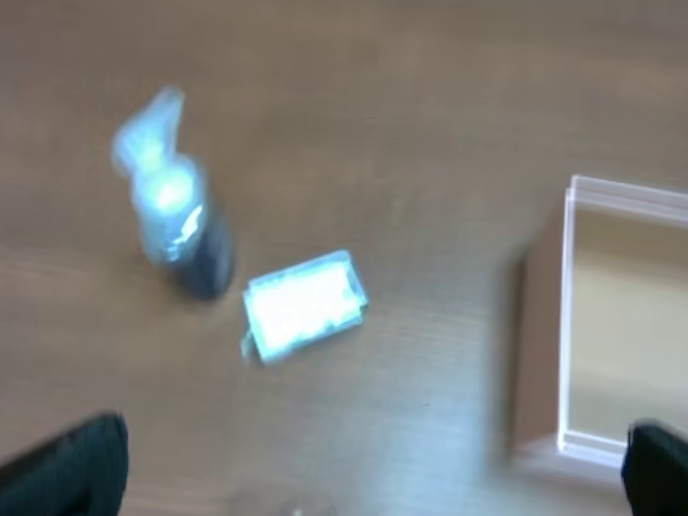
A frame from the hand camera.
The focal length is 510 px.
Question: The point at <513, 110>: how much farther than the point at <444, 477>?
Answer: 168 mm

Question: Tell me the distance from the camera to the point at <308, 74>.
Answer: 565 mm

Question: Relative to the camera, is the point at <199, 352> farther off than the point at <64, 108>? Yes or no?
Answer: No

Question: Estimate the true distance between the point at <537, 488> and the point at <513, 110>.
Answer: 377 mm

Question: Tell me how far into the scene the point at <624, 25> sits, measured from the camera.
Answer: 603 mm

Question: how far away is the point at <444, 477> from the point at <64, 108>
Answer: 512 mm

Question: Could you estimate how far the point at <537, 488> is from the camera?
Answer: 366 mm

